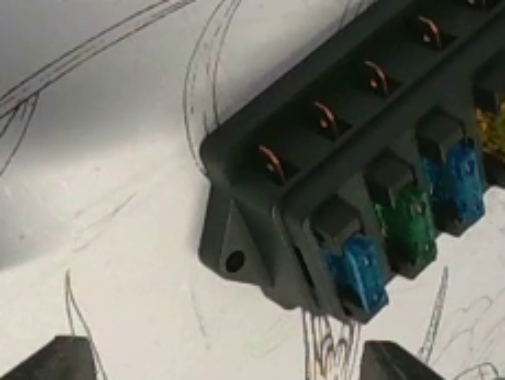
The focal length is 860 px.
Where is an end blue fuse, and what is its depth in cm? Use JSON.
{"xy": [354, 269], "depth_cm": 17.2}
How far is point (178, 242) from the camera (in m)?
0.187
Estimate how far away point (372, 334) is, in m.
0.250
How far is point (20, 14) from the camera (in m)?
0.142
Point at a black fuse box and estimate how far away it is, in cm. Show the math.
Position in the image: (369, 150)
Edge pixels: (325, 41), (481, 213)
Apparent span = sqrt((481 - 325)^2 + (213 - 41)^2) = 232 px
True span ≈ 5.0 cm
Distance = focal length * true span / apparent span = 860 * 5.0 / 232 = 18.5 cm
